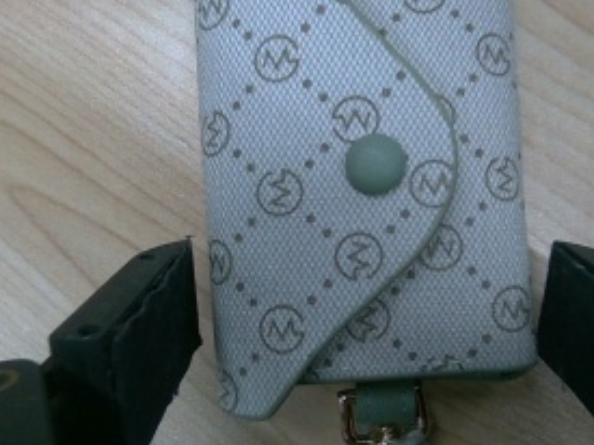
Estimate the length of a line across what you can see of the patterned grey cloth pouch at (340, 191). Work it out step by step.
Physical span ≈ 5.8 cm
Edges: (208, 200), (519, 179)
Span in pixels = √((519 - 208)² + (200 - 179)²) = 312 px
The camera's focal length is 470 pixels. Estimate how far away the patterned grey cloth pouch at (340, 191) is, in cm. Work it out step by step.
Depth = focal length · physical span / span in pixels = 470 · 5.8 / 312 = 8.7 cm
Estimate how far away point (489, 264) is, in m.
0.09
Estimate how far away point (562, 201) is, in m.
0.10
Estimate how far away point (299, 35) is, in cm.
8.2
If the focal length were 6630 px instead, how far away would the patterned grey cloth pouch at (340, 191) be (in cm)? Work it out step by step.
Depth = focal length · physical span / span in pixels = 6630 · 5.8 / 312 = 123.2 cm
